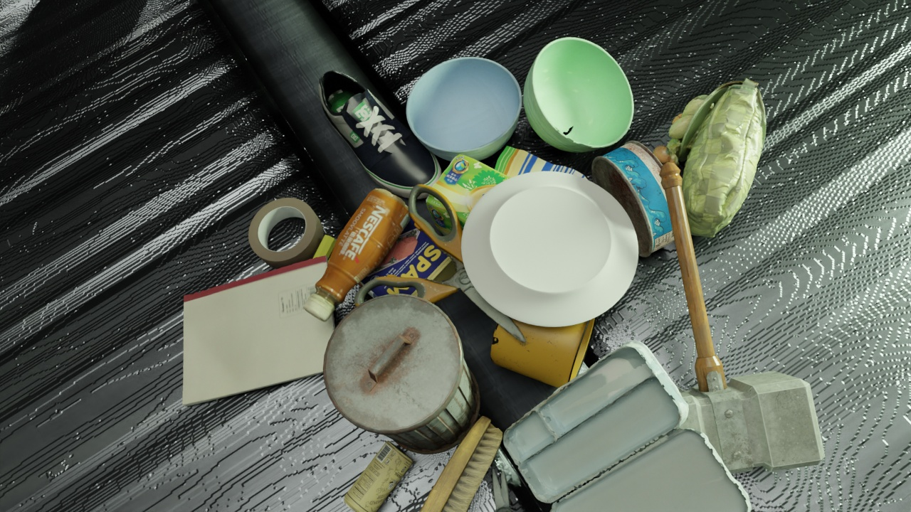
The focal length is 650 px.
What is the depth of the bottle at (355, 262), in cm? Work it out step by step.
Opposite edges: (396, 195), (313, 316)
Physical span parallel to the image plane ≈ 17.2 cm
Apparent span = √((396 − 313)² + (316 − 195)²) = 147 px
Depth = focal length × physical span ÷ apparent span = 650 × 17.2 ÷ 147 = 76.1 cm
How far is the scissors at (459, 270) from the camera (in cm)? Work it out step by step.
Opposite edges: (372, 274), (525, 342)
Physical span parallel to the image plane ≈ 18.5 cm
Apparent span = √((525 − 372)² + (342 − 274)²) = 167 px
Depth = focal length × physical span ÷ apparent span = 650 × 18.5 ÷ 167 = 72.0 cm
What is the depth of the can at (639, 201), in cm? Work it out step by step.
Opposite edges: (613, 150), (671, 242)
Physical span parallel to the image plane ≈ 12.7 cm
Apparent span = √((671 − 613)² + (242 − 150)²) = 109 px
Depth = focal length × physical span ÷ apparent span = 650 × 12.7 ÷ 109 = 75.7 cm
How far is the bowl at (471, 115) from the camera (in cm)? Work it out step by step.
Opposite edges: (406, 108), (521, 108)
Physical span parallel to the image plane ≈ 15.4 cm
Apparent span = 521 − 406 = 115 px
Depth = focal length × physical span ÷ apparent span = 650 × 15.4 ÷ 115 = 87.0 cm
